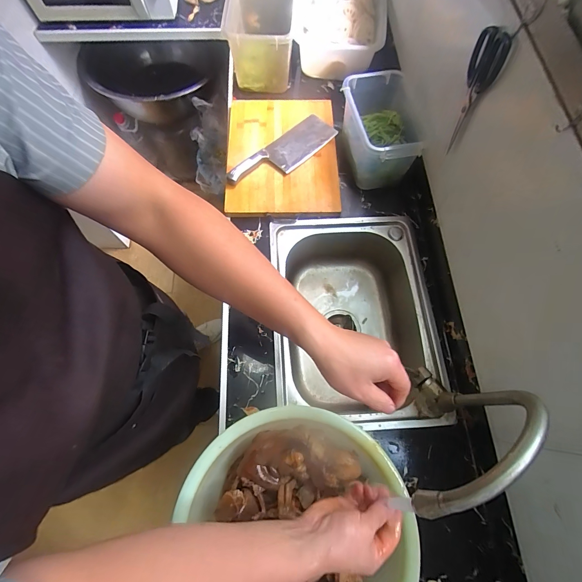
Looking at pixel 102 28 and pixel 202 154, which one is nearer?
pixel 102 28

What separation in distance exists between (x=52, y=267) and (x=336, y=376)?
0.889ft

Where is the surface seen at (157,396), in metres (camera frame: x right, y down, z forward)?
(-0.190, 0.150, 0.435)

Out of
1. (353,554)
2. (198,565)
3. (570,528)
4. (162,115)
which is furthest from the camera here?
(162,115)

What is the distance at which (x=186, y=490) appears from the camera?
416 mm

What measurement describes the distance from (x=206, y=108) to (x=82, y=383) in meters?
1.088

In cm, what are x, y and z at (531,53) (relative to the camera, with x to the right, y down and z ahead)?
(28.0, -27.7, 35.6)

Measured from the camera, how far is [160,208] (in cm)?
28.9

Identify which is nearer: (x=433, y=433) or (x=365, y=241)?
(x=433, y=433)

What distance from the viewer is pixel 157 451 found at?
0.606m

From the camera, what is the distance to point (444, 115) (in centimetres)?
63.1

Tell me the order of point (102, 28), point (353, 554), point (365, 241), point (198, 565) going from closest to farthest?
point (198, 565) < point (353, 554) < point (365, 241) < point (102, 28)

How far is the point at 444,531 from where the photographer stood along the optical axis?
501 mm

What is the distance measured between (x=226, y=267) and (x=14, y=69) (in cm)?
19.8

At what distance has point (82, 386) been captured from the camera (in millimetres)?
252

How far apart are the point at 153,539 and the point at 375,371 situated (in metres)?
0.280

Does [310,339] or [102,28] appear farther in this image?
[102,28]

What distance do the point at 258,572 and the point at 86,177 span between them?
0.395 meters

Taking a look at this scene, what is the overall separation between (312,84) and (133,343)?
73.0cm

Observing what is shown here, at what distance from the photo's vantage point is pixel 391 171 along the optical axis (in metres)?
0.632

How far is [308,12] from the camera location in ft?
2.168

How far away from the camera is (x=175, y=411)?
0.561m

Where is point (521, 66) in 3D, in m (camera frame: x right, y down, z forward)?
(0.280, -0.273, 0.370)
